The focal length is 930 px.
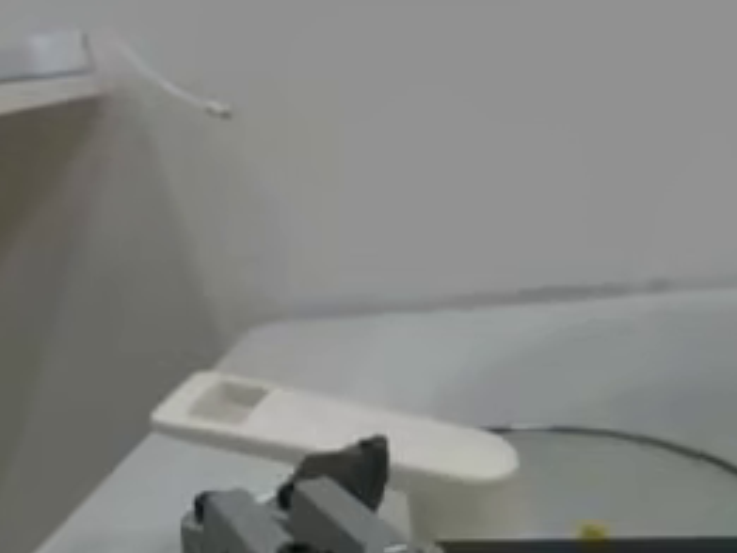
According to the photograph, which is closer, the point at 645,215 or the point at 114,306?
the point at 645,215

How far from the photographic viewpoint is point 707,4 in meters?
0.646

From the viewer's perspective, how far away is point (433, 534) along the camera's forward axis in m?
0.366

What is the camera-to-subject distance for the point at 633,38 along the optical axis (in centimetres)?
66.7

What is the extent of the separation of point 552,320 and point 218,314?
0.943 ft

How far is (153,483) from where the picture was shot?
0.541 meters

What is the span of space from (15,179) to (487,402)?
46.5 cm

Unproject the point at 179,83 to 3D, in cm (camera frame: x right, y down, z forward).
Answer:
(-14.6, -15.4, 76.4)

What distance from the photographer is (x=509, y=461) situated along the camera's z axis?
14.24 inches

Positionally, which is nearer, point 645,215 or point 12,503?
point 645,215

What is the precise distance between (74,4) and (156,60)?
0.077 meters

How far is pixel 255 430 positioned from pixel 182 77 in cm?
46.1

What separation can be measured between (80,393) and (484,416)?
0.444 m

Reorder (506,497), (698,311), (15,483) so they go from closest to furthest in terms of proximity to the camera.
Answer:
1. (506,497)
2. (698,311)
3. (15,483)

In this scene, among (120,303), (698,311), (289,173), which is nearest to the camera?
(698,311)

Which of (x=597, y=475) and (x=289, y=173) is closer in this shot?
(x=597, y=475)

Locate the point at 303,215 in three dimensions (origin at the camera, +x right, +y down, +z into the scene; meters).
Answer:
(-0.049, -0.050, 0.770)

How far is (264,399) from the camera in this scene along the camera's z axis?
390mm

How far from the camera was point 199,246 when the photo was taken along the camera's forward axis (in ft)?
2.621

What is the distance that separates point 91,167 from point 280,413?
48.3cm

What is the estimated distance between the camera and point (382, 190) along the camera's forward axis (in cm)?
74.7

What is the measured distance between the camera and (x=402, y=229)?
29.63 inches

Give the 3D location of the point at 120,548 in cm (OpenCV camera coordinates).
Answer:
(-11.7, 13.1, 48.0)
